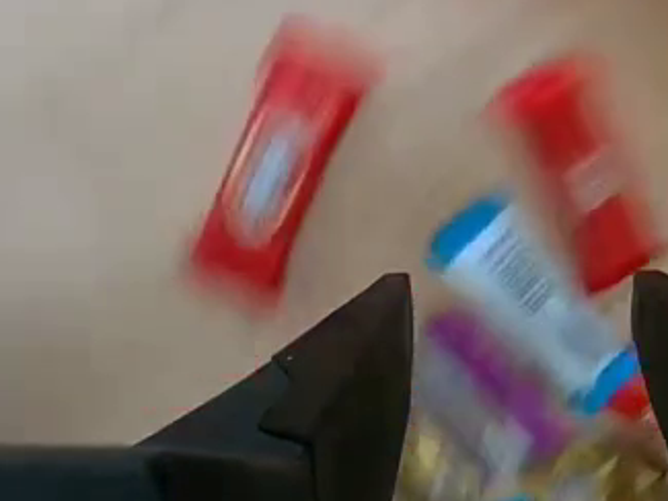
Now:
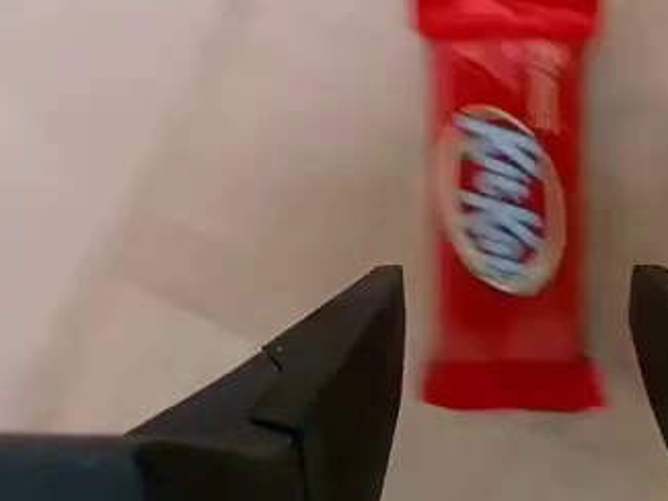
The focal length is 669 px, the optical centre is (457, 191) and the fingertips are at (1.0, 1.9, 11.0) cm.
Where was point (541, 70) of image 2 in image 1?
[326, 108]
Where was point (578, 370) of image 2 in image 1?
[272, 284]
